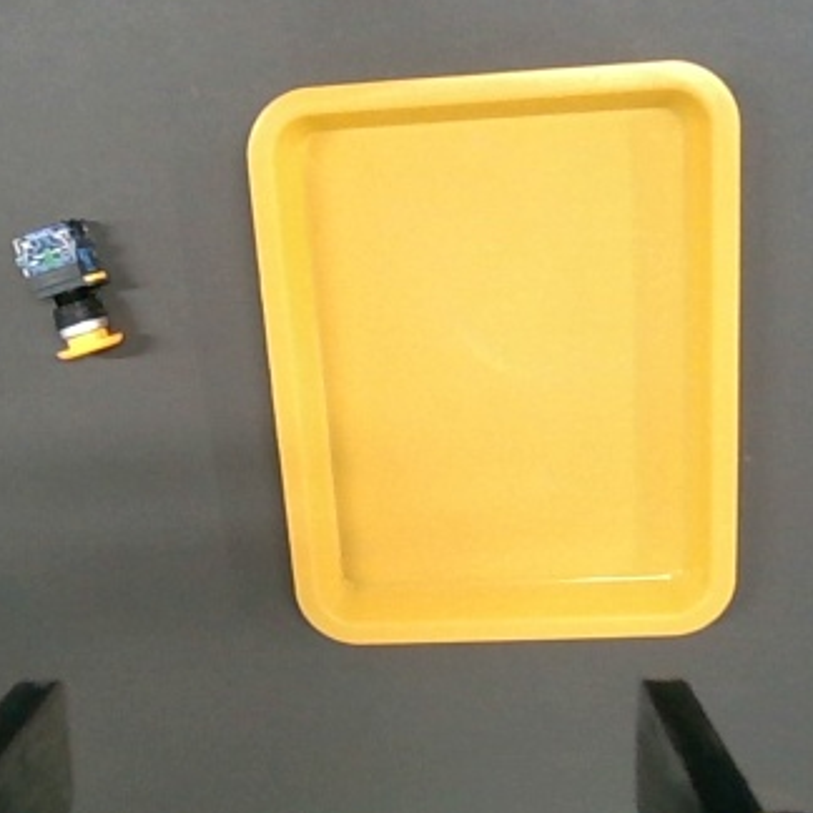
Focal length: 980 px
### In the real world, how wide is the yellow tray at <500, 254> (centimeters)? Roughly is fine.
Approximately 26 cm.

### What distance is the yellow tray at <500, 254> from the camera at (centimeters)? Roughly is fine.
Approximately 56 cm.

